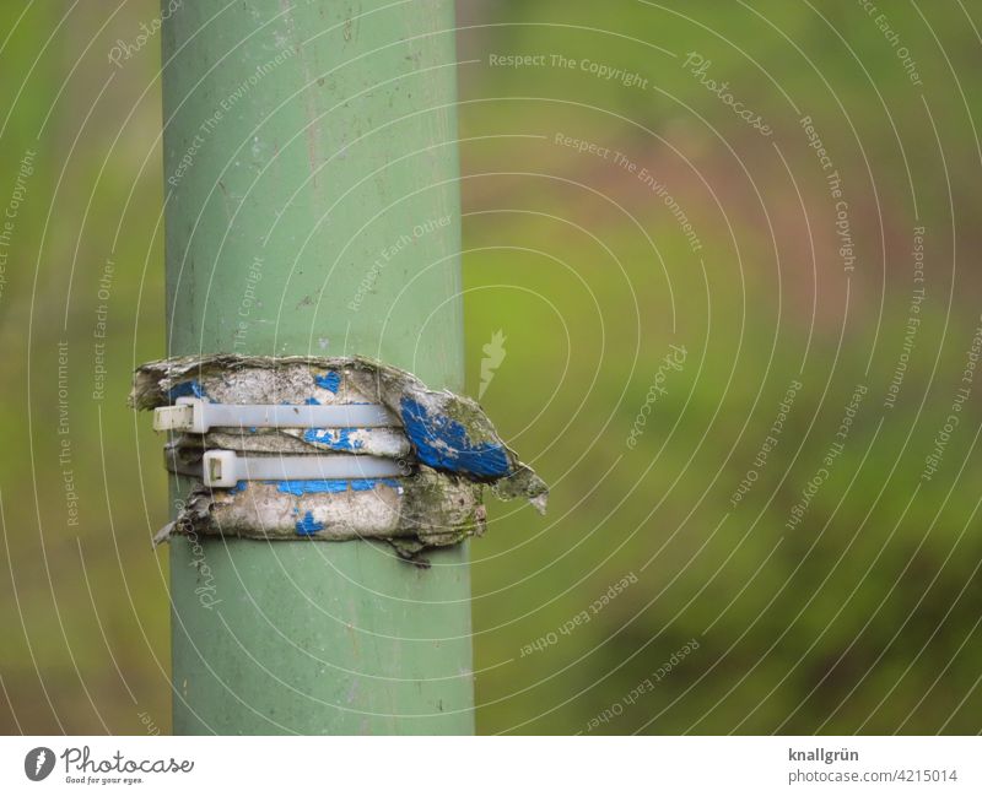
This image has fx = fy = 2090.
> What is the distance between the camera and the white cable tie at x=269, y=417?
Roughly 52.4 centimeters.
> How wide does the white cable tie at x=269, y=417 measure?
Roughly 0.6 centimeters.
